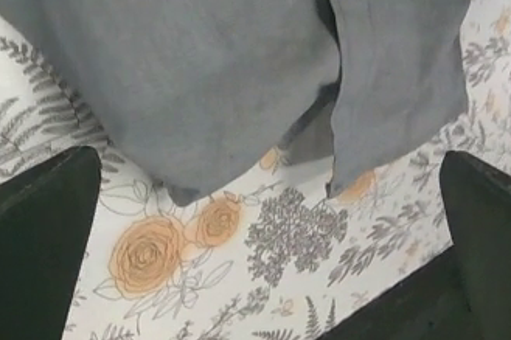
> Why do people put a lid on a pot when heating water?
A lid keeps heat in, so the water boils faster.
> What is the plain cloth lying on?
The plain cloth is lying on a white surface printed with flowers and leaves.
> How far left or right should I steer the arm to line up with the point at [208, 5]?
left: 0.9 inches
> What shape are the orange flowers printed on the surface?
The orange flowers are roughly round.
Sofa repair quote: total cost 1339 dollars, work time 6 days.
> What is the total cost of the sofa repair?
The total cost is 1339 dollars.
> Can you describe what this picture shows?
A piece of plain grey fabric lies on a white surface with a floral and leaf pattern, with dark gripper fingers visible at the left and right edges.
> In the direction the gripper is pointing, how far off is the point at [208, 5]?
3.4 inches
